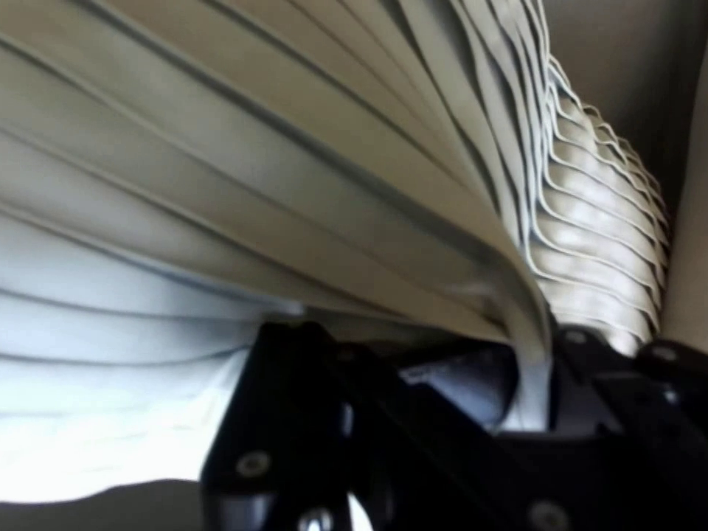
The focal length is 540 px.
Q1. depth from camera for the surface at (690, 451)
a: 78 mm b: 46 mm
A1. a

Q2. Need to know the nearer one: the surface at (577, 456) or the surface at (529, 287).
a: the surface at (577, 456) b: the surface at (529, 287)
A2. a

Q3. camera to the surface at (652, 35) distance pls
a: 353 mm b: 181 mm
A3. a

